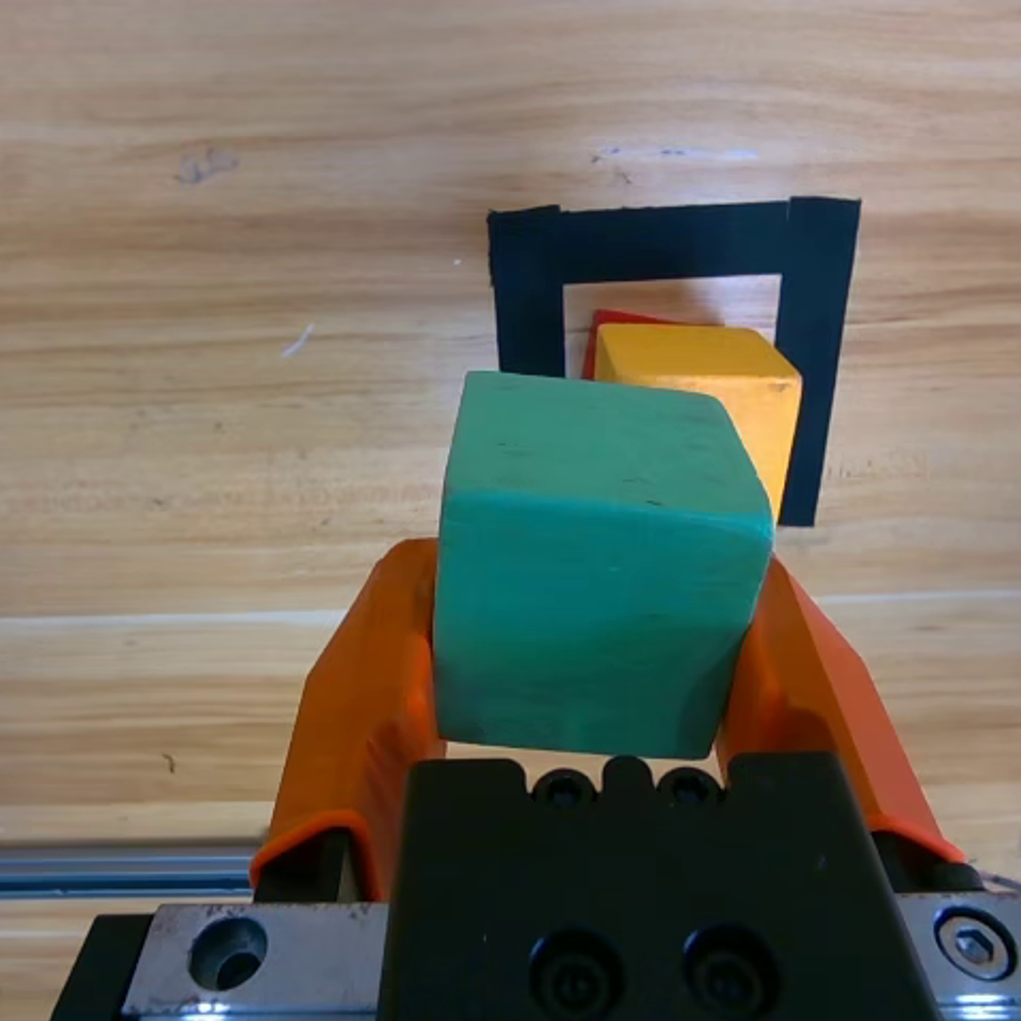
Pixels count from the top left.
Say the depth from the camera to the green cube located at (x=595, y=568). 10.7 centimetres
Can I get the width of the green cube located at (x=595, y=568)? 4.1 centimetres
